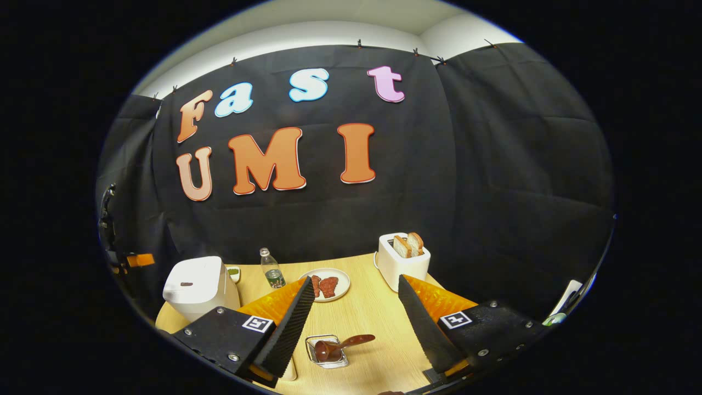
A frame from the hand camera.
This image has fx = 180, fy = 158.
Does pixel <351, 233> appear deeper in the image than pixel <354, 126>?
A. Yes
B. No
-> A. Yes
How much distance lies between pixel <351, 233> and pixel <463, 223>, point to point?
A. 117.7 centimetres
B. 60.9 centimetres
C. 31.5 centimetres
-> B. 60.9 centimetres
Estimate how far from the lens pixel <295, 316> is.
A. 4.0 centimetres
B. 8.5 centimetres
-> B. 8.5 centimetres
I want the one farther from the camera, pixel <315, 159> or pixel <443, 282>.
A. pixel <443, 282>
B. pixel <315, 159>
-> A. pixel <443, 282>
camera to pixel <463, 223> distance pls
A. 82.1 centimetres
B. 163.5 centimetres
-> A. 82.1 centimetres
